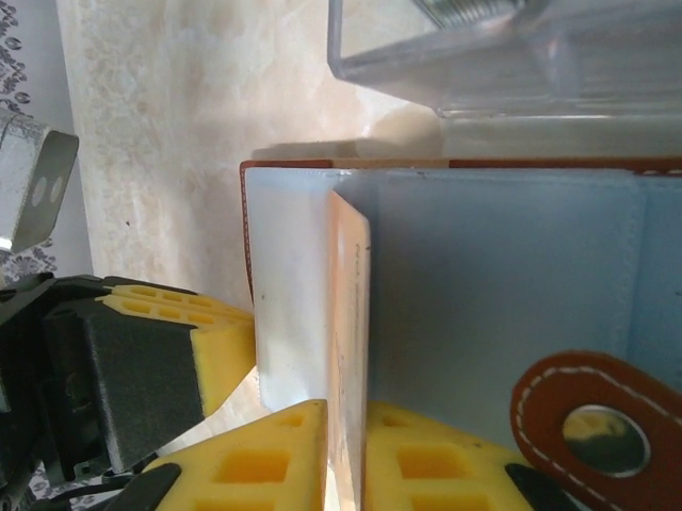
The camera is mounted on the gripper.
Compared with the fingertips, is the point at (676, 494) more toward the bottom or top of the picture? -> bottom
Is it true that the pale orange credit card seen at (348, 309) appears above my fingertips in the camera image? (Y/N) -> Y
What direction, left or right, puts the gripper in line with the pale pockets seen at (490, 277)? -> right
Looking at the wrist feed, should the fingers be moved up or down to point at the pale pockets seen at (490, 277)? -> up
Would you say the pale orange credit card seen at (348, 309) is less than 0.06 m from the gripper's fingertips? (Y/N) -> Y
